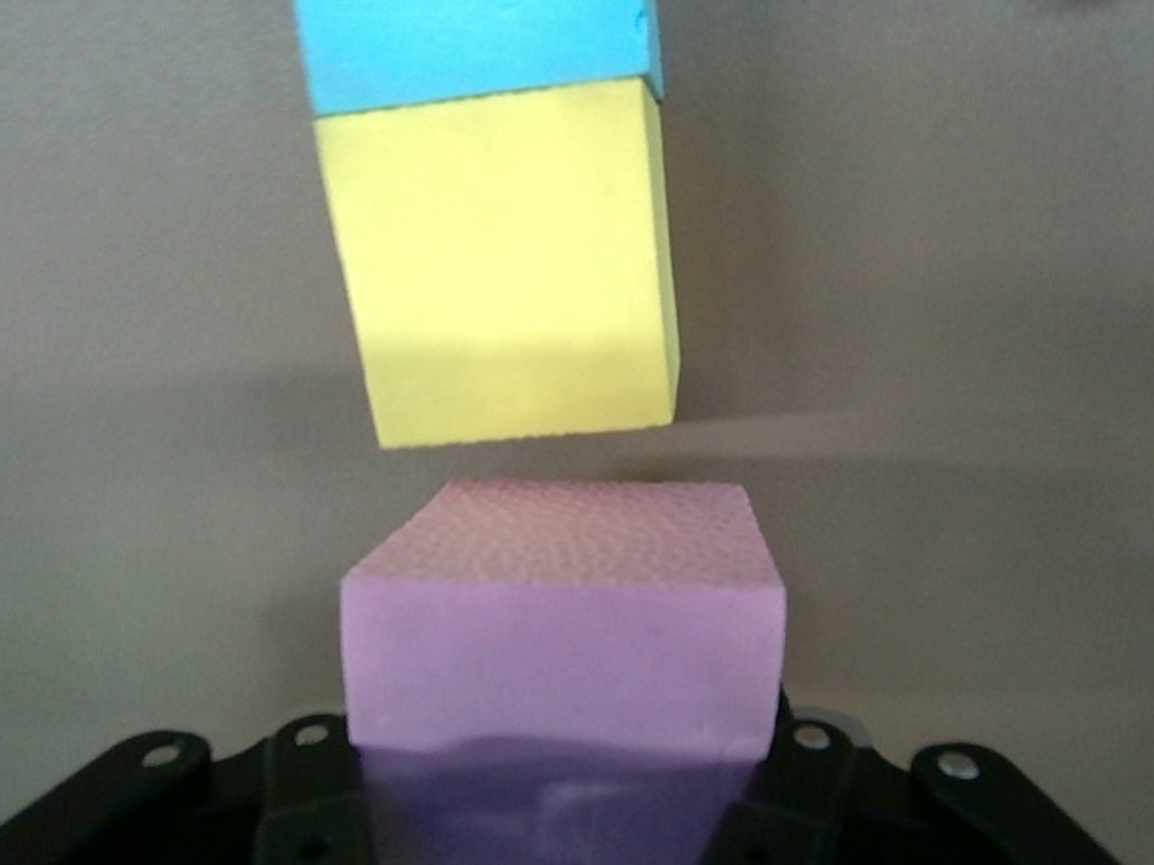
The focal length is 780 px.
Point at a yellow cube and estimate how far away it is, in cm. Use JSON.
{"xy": [501, 229], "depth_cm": 14.7}
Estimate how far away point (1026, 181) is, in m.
0.189
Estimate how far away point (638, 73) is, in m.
0.137
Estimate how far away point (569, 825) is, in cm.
10.6
